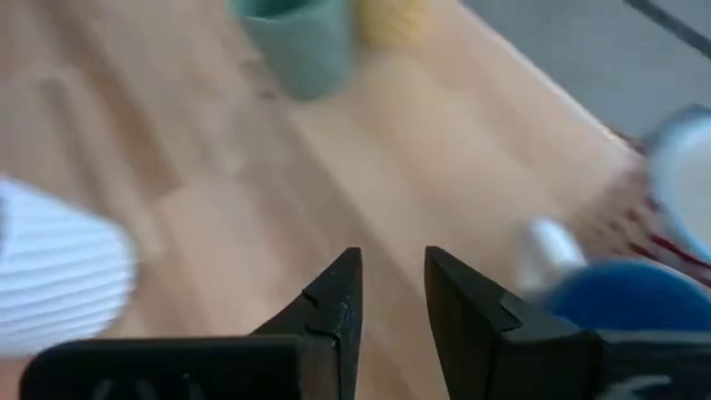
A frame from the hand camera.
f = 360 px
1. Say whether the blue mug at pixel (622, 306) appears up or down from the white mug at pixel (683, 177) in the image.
down
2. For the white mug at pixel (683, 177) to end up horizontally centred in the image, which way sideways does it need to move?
left
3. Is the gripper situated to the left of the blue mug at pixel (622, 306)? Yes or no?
yes
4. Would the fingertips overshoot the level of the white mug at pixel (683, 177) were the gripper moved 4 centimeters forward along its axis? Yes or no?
no
